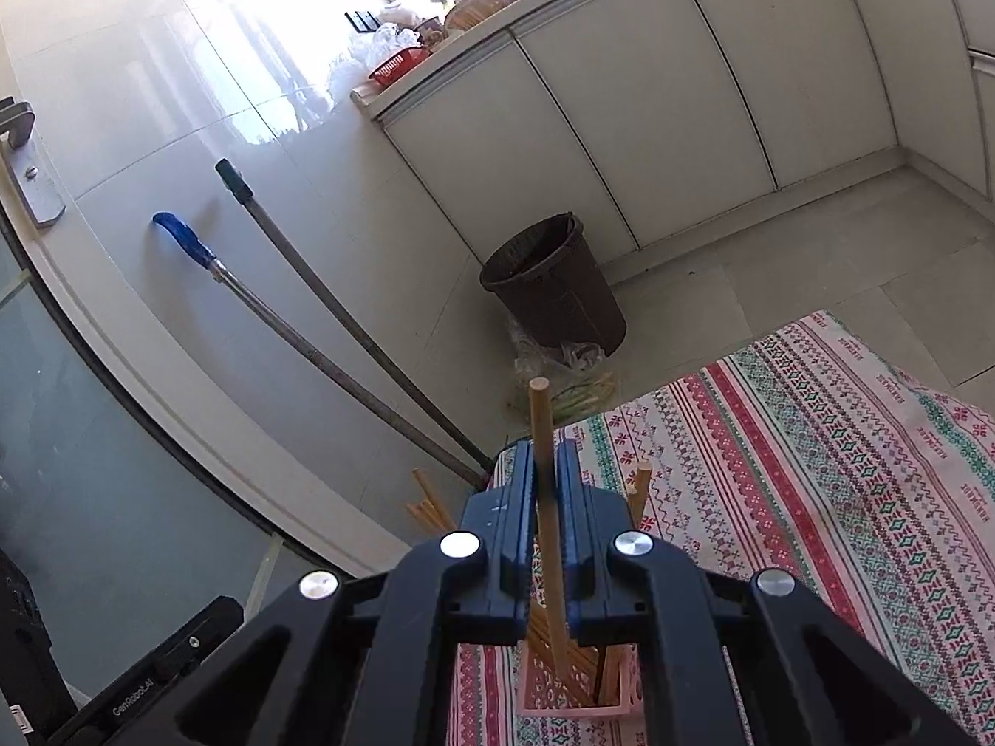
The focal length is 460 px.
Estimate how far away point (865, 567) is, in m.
0.248
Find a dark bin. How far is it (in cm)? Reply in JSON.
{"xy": [544, 274], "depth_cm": 89.5}
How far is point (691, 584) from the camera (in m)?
0.063
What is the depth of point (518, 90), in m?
0.919
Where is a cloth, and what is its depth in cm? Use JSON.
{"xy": [803, 457], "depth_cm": 34.4}
